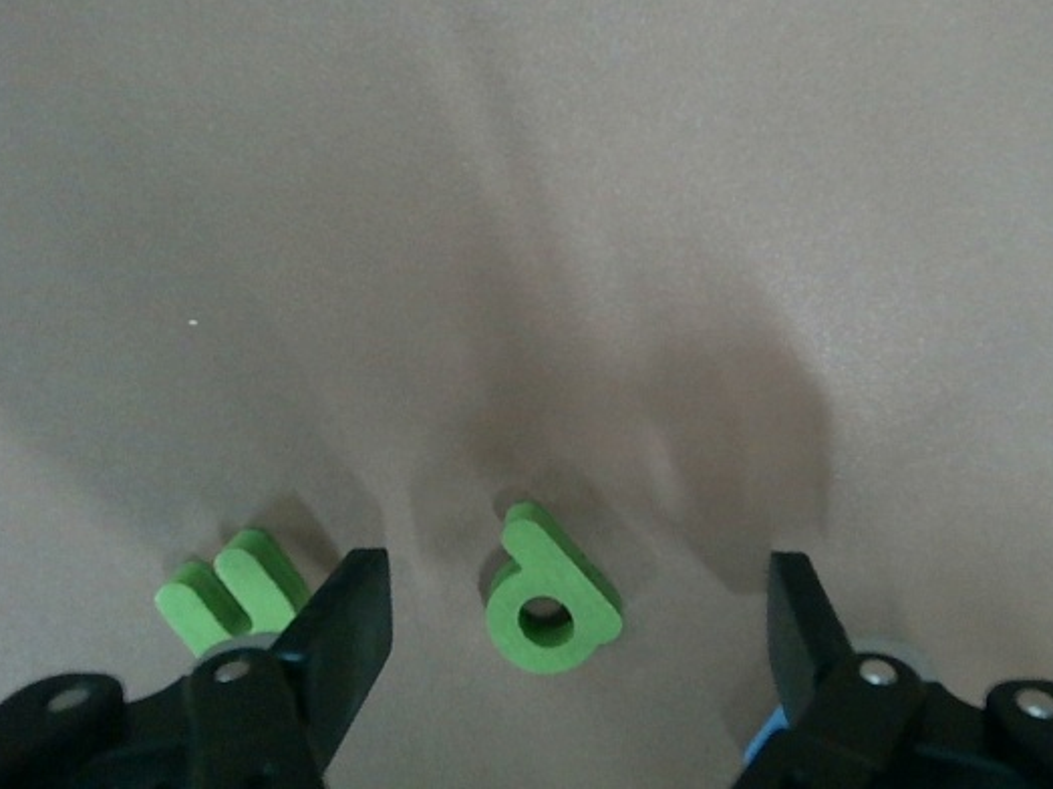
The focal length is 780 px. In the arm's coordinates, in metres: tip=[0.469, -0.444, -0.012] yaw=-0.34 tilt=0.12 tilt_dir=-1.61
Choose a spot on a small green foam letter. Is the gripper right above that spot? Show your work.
Small green foam letter: at (548, 598)
Where the gripper would land: (577, 609)
Gap right in the picture ≈ -0.007 m
Gap up in the picture ≈ 0.004 m
Picture right, in the arm's axes = (cos(yaw), sin(yaw)) = (cos(-0.34), sin(-0.34)) = (0.943, -0.333)
Picture up, in the arm's axes = (-sin(yaw), cos(yaw)) = (0.333, 0.943)
Move = gap right × picture right + gap up × picture up = -0.007 × (0.943, -0.333) + 0.004 × (0.333, 0.943) = (-0.005, 0.006) m
Goal = tip + move = (0.469, -0.444) + (-0.005, 0.006) = (0.464, -0.438) m
Length of the move = √((-0.005)² + 0.006²) = 0.008 m
Lined up (within 0.02 m)? 0.008 < 0.02, so yes
